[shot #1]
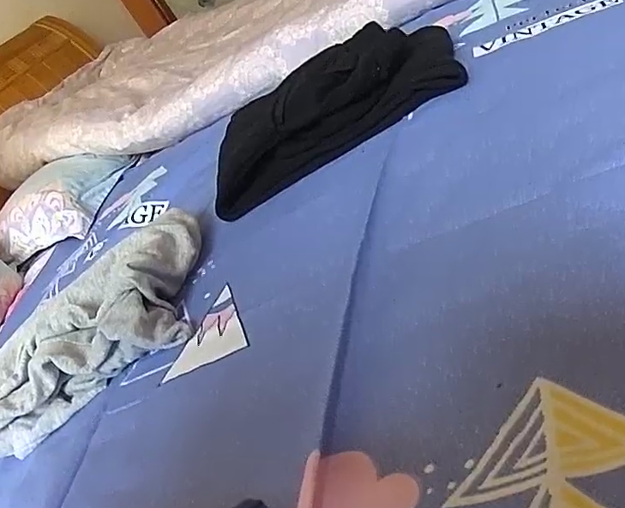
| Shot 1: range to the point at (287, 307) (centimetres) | 39.6 |
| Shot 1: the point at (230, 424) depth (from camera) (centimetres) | 33.5 |
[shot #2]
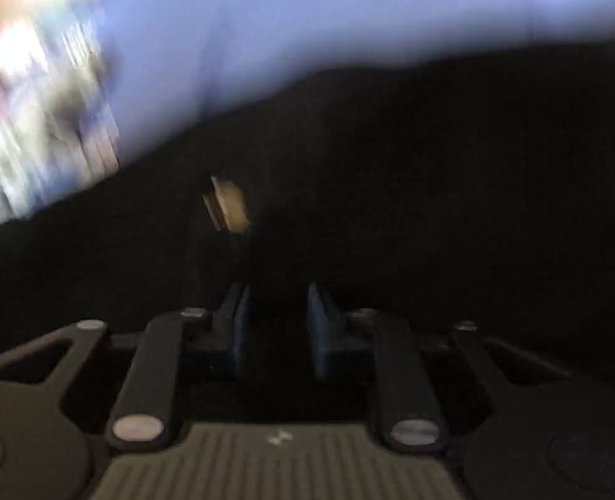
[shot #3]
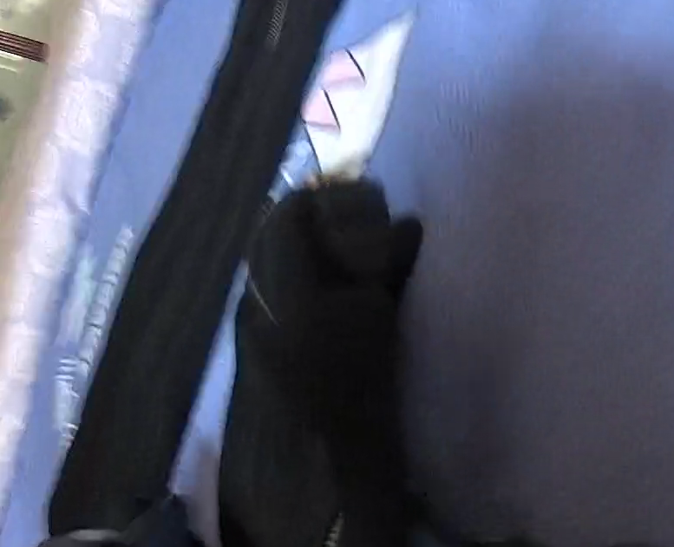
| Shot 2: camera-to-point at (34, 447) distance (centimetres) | 5.1 |
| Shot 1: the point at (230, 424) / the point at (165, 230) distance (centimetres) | 27.6 |
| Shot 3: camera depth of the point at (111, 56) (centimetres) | 76.5 |
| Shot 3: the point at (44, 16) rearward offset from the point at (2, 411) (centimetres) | 87.2 |
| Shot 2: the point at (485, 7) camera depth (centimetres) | 24.5 |
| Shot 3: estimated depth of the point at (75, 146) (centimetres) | 80.4 |
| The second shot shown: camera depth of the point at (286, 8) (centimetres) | 37.4 |
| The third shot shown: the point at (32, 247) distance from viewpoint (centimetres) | 86.1 |
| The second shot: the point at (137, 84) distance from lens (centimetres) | 46.6 |
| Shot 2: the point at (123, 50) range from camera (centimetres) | 54.9 |
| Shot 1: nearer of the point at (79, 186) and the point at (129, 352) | point at (129, 352) |
